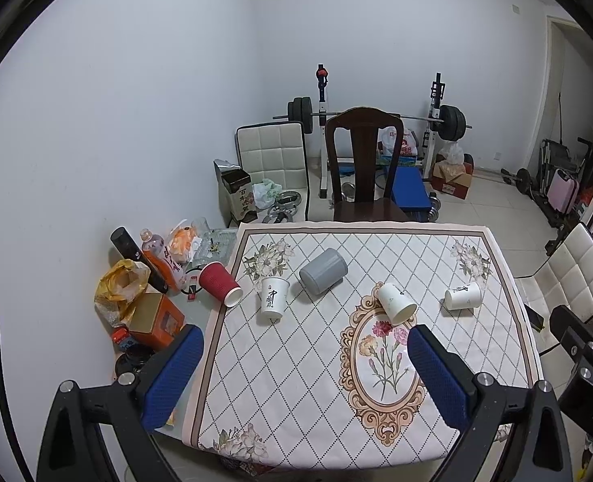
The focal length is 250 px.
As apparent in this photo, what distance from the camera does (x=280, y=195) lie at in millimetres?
1465

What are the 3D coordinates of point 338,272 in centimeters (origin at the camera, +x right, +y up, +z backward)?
(10.6, -8.0, -62.1)

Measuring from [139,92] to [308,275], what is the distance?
2.595 ft

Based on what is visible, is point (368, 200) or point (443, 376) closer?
point (443, 376)

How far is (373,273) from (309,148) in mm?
1956

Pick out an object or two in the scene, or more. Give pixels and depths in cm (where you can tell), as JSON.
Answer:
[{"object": "grey cup", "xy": [323, 271], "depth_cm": 60.7}, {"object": "red ribbed cup", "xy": [219, 283], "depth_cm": 62.4}, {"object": "white paper cup", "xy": [397, 303], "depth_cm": 52.4}, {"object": "worktop", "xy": [504, 367]}]

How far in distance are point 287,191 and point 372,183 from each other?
1.684 ft

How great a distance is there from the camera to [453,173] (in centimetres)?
183.4

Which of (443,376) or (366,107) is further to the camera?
(366,107)

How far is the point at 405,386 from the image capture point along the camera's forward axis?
44.1cm

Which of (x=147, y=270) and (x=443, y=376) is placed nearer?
(x=443, y=376)

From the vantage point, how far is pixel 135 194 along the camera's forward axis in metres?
0.654

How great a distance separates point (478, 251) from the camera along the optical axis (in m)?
0.669

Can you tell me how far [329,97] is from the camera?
1979 mm

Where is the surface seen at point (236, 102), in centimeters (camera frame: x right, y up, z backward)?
(-38.4, 87.9, -136.6)

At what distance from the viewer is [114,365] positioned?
50.6 centimetres

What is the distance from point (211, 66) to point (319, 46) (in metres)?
1.188

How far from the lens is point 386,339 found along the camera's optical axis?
0.530m
